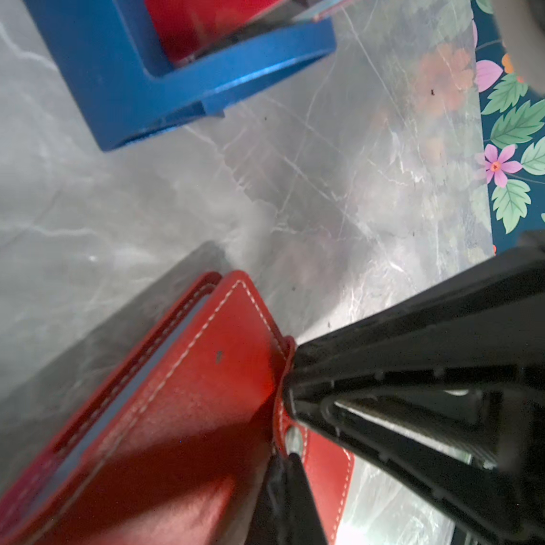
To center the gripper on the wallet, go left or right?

left

